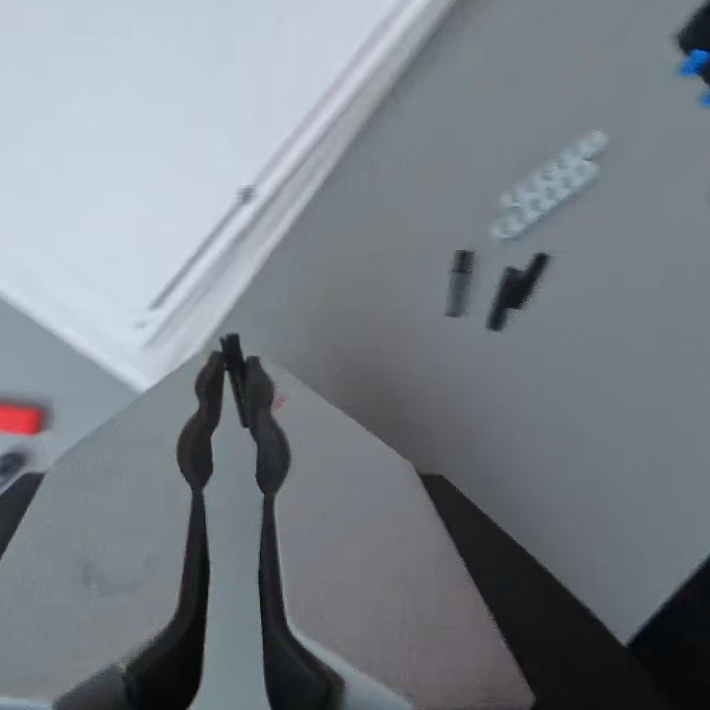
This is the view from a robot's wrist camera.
> Is the surface at 5,497 located more distant from the camera compared to the surface at 689,532?
[a] Yes
[b] No
[b] No
> Who's farther from the camera here, the surface at 246,473 or the surface at 323,582?
[a] the surface at 246,473
[b] the surface at 323,582
[a] the surface at 246,473
> Compute the depth of the surface at 384,397 in camera coordinates.
[a] 380 mm
[b] 235 mm
[c] 615 mm
[d] 145 mm
[b] 235 mm
> Find the depth of the surface at 209,182.
[a] 140 mm
[b] 204 mm
[c] 97 mm
[b] 204 mm
> How far from the camera would you say the surface at 338,75 is?
[a] 216 mm
[b] 60 mm
[c] 114 mm
[a] 216 mm
